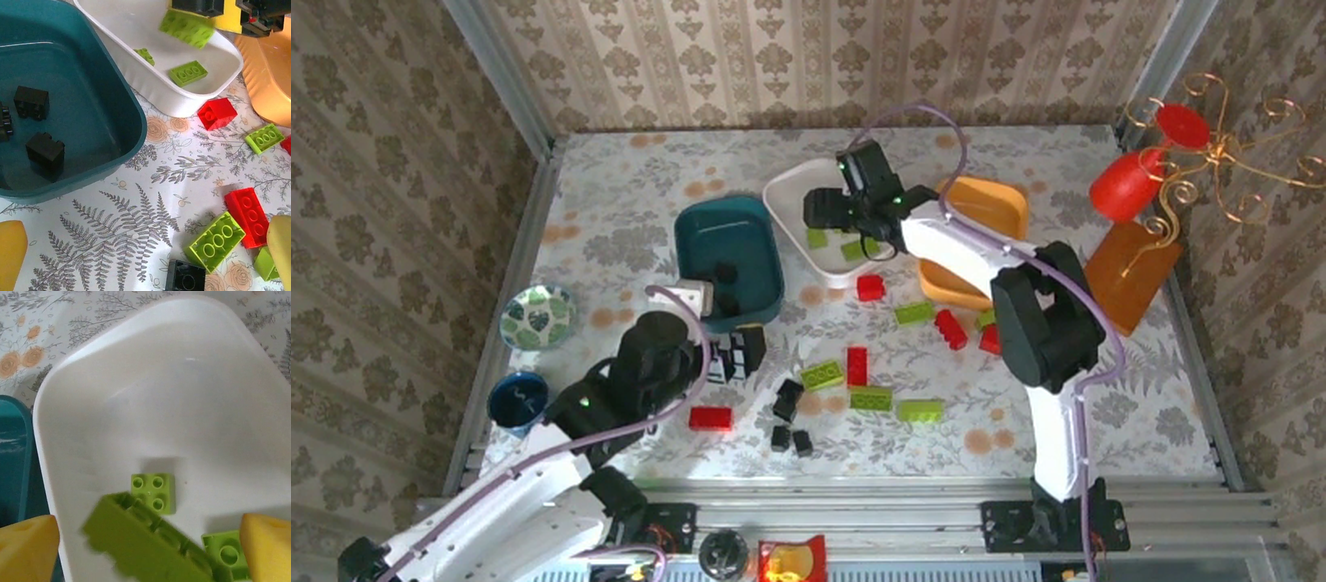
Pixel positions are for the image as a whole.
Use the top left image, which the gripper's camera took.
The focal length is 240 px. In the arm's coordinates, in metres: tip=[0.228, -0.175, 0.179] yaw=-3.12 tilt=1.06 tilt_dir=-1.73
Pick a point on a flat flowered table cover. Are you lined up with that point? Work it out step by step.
Flat flowered table cover: pixel (127, 198)
Where the gripper would land if lowered vertically: (93, 271)
Offset right in the image ≈ 0.031 m
Offset up in the image ≈ 0.073 m
Image right, in the arm's axes = (cos(yaw), sin(yaw)) = (cos(-3.12), sin(-3.12)) = (-1.000, -0.022)
Image up, in the arm's axes = (-sin(yaw), cos(yaw)) = (0.022, -1.000)
Move = offset right × image right + offset up × image up = 0.031 × (-1.000, -0.022) + 0.073 × (0.022, -1.000) = (-0.029, -0.074) m
Goal = tip + move = (0.228, -0.175) + (-0.029, -0.074) = (0.199, -0.249) m
Length of the move = √((-0.029)² + (-0.074)²) = 0.079 m
Lined up (within 0.02 m)? 0.079 ≥ 0.02, so no
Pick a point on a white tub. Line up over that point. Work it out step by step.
White tub: pixel (158, 95)
Where the gripper would land if lowered vertically: (93, 271)
Offset right in the image ≈ 0.060 m
Offset up in the image ≈ 0.201 m
Image right, in the arm's axes = (cos(yaw), sin(yaw)) = (cos(-3.12), sin(-3.12)) = (-1.000, -0.022)
Image up, in the arm's axes = (-sin(yaw), cos(yaw)) = (0.022, -1.000)
Move = offset right × image right + offset up × image up = 0.060 × (-1.000, -0.022) + 0.201 × (0.022, -1.000) = (-0.056, -0.202) m
Goal = tip + move = (0.228, -0.175) + (-0.056, -0.202) = (0.172, -0.377) m
Length of the move = √((-0.056)² + (-0.202)²) = 0.210 m
Already lined up (within 0.02 m)? 0.210 ≥ 0.02, so no
